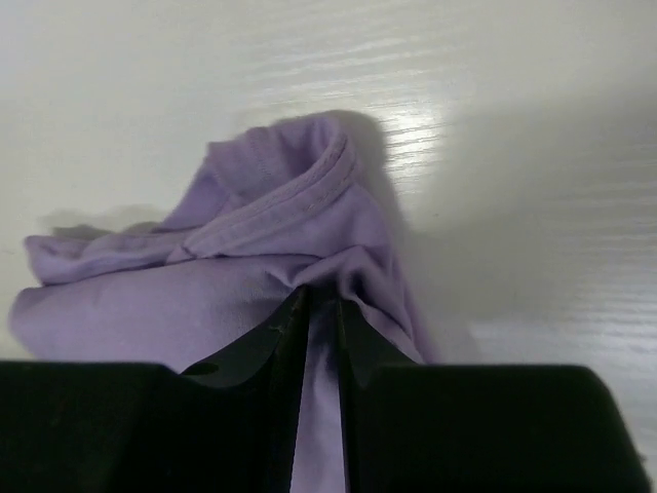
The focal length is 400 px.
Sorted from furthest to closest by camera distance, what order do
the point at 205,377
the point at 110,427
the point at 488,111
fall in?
the point at 488,111
the point at 205,377
the point at 110,427

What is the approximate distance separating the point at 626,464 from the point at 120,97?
19.7 cm

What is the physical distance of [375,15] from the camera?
0.388ft

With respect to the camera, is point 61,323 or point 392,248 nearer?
point 392,248

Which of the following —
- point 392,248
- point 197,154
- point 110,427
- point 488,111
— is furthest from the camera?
point 197,154

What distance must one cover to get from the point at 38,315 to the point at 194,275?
0.095 metres

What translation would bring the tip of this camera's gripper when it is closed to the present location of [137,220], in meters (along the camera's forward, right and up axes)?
(0.043, -0.090, 0.030)

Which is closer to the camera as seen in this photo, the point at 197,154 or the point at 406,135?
the point at 406,135

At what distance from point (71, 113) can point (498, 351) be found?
211 mm

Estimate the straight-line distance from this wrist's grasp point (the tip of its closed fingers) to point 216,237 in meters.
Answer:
0.045

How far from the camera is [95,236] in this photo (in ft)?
0.691

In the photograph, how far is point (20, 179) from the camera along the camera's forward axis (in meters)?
0.221

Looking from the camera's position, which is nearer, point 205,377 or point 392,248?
point 205,377

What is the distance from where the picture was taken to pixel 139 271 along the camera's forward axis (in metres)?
0.176

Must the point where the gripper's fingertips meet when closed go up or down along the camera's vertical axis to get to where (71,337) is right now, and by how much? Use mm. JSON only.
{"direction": "down", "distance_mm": 25}

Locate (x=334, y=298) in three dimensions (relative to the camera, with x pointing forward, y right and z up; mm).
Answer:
(140, -1, -19)

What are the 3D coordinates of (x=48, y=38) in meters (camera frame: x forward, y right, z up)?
(0.175, -0.127, 0.090)

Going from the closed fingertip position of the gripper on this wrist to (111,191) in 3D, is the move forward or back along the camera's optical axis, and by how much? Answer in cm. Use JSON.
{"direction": "forward", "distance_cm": 4.4}

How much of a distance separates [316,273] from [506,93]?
0.080 m

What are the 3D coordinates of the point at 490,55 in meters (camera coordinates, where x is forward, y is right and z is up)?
(0.110, 0.042, 0.052)

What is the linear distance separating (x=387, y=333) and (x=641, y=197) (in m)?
0.082

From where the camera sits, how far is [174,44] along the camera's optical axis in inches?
5.91

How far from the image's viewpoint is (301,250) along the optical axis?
0.471 ft

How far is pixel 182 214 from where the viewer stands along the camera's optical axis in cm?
17.2

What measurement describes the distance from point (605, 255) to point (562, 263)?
0.037 feet

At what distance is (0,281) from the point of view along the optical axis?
27.1 centimetres

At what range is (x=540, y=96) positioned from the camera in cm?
10.8
